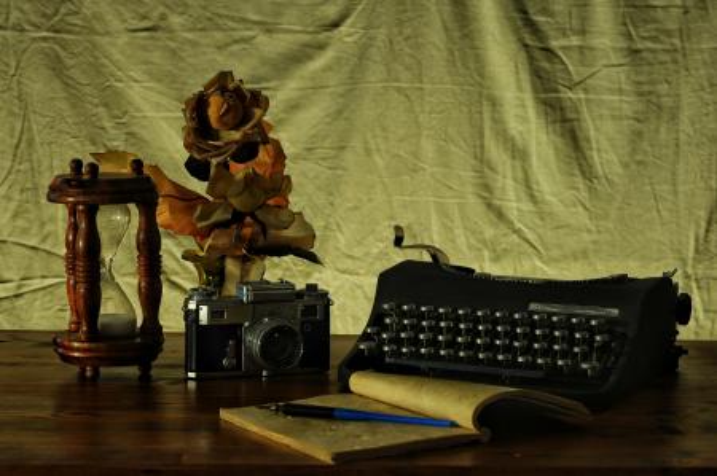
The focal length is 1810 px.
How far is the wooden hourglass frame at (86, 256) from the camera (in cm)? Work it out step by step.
Edge pixels: (79, 158), (91, 380)
Physical span across the line of sight: about 19.6 cm
Span in pixels = sqrt((91 - 79)^2 + (380 - 158)^2) = 222 px
Distance = focal length * physical span / span in pixels = 1810 * 19.6 / 222 = 159.8 cm
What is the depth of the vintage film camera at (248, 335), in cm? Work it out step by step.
Edge pixels: (184, 333), (330, 327)
Physical span across the line of sight: about 13.1 cm
Span in pixels = sqrt((330 - 184)^2 + (333 - 327)^2) = 146 px
Distance = focal length * physical span / span in pixels = 1810 * 13.1 / 146 = 162.4 cm
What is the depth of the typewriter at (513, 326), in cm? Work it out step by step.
Edge pixels: (372, 301), (684, 352)
Physical span across the line of sight: about 27.5 cm
Span in pixels = sqrt((684 - 372)^2 + (352 - 301)^2) = 316 px
Distance = focal length * physical span / span in pixels = 1810 * 27.5 / 316 = 157.5 cm
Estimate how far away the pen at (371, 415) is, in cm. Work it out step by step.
Edge pixels: (259, 406), (456, 424)
Physical span across the line of sight: about 15.7 cm
Span in pixels = sqrt((456 - 259)^2 + (424 - 406)^2) = 198 px
Distance = focal length * physical span / span in pixels = 1810 * 15.7 / 198 = 143.5 cm
